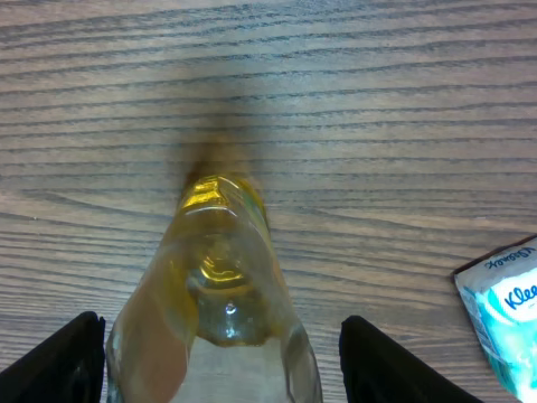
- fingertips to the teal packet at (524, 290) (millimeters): 163
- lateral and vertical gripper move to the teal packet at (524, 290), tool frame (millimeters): right by 142, down by 41
